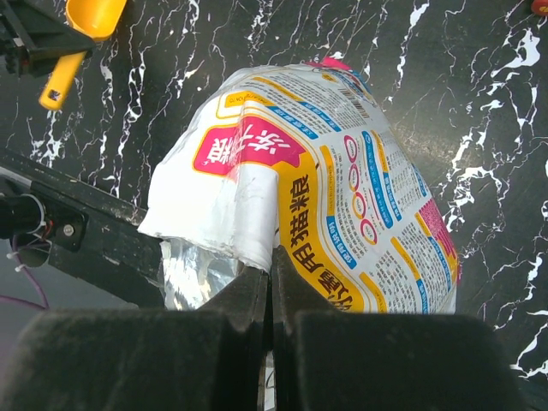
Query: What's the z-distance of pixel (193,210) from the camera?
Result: It's about 15.0 centimeters away.
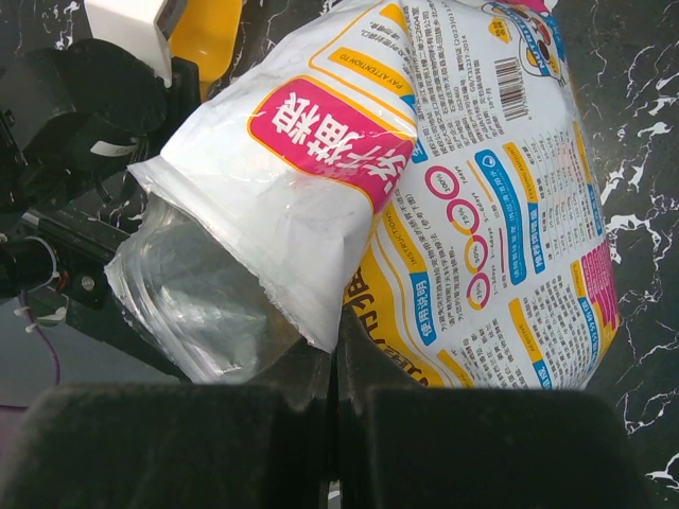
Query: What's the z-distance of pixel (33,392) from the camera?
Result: It's about 60.8 centimeters away.
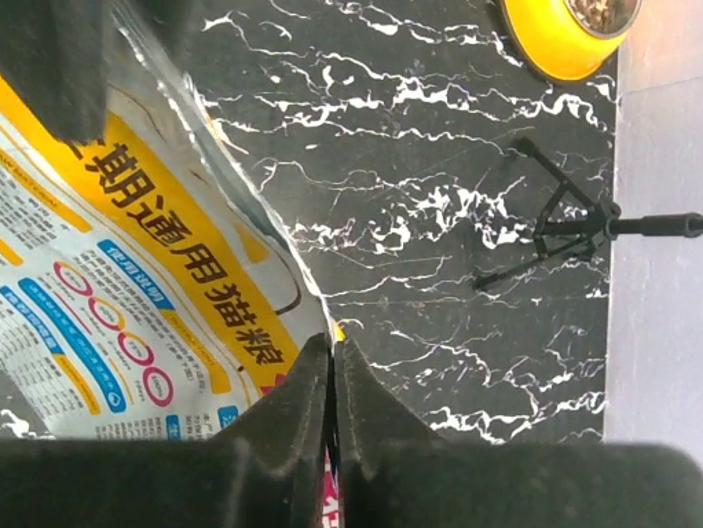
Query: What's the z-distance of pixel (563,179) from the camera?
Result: It's about 54.0 centimeters away.
